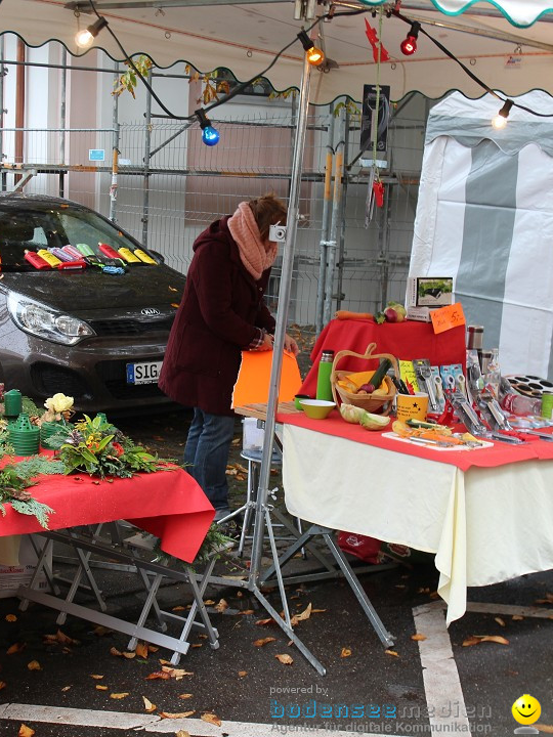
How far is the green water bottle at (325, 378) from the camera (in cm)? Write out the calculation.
Edges: (325, 350), (324, 400)
Real size ≈ 24.3 cm
Size in pixels = √((325 − 324)² + (400 − 350)²) = 50 px
Focal length ≈ 1030 px
Depth = focal length × real size / size in pixels = 1030 × 24.3 / 50 = 500.6 cm
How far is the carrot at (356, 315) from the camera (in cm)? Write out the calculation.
Edges: (334, 315), (375, 318)
Real size ≈ 21.2 cm
Size in pixels = √((375 − 334)² + (318 − 315)²) = 41 px
Depth = focal length × real size / size in pixels = 1030 × 21.2 / 41 = 532.6 cm
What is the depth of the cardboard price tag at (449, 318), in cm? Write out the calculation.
Edges: (431, 323), (464, 313)
Real size ≈ 17.7 cm
Size in pixels = √((464 − 431)² + (323 − 313)²) = 34 px
Depth = focal length × real size / size in pixels = 1030 × 17.7 / 34 = 536.2 cm
